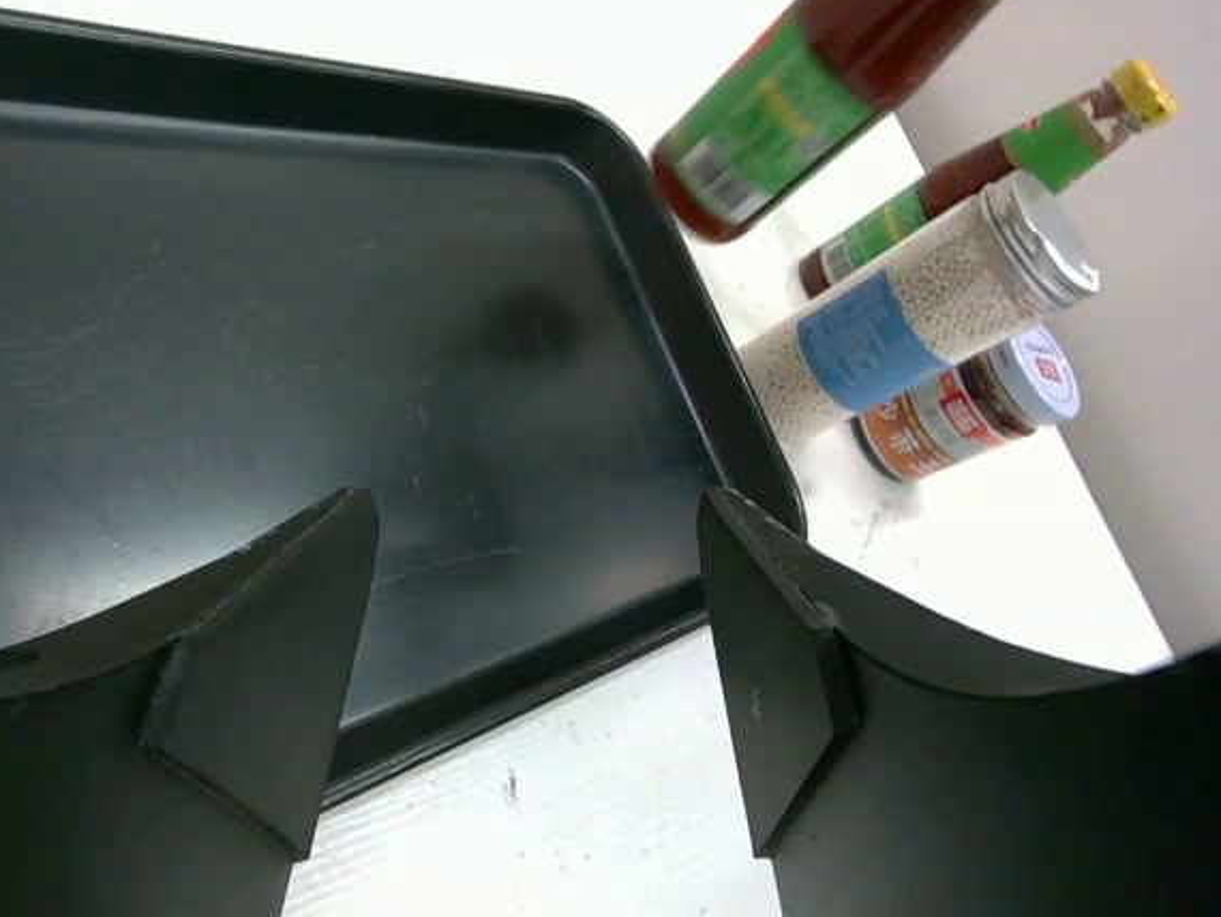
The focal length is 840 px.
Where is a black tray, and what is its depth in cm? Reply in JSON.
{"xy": [217, 286], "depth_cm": 27.0}
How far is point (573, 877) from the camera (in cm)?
25.6
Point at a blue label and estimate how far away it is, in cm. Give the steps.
Pixel: (860, 343)
Endpoints: (839, 298), (896, 394)
Size in the image = sqrt((896 - 839)**2 + (394 - 298)**2) = 112 px
Real size ~ 4.9 cm
Distance from the camera = focal length * real size / size in the image = 840 * 4.9 / 112 = 36.8 cm
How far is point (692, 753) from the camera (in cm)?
30.4
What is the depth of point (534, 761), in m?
0.266
